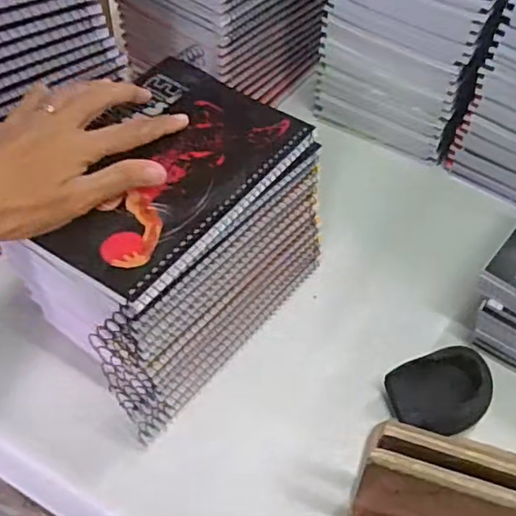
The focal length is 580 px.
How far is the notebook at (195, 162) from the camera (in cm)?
40.8
